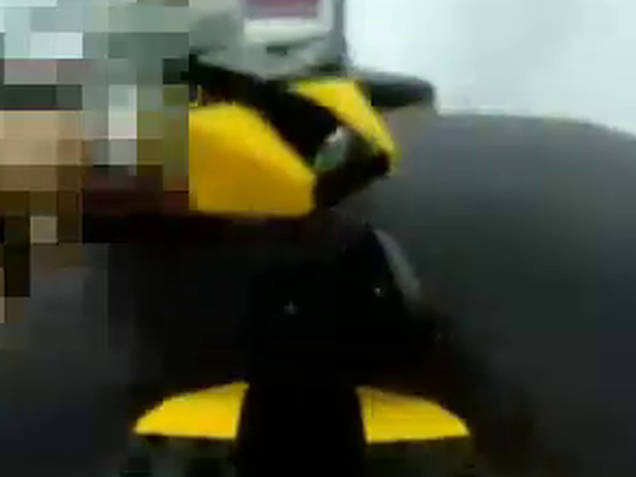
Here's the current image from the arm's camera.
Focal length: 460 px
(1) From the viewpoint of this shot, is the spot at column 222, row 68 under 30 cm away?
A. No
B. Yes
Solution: B. Yes
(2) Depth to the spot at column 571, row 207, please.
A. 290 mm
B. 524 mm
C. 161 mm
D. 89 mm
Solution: A. 290 mm
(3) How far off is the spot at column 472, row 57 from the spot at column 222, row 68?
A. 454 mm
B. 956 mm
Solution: B. 956 mm
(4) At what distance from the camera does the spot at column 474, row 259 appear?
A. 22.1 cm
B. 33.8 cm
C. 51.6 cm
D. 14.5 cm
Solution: A. 22.1 cm
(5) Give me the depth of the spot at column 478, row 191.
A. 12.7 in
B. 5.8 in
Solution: A. 12.7 in
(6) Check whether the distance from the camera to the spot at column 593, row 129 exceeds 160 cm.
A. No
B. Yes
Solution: A. No
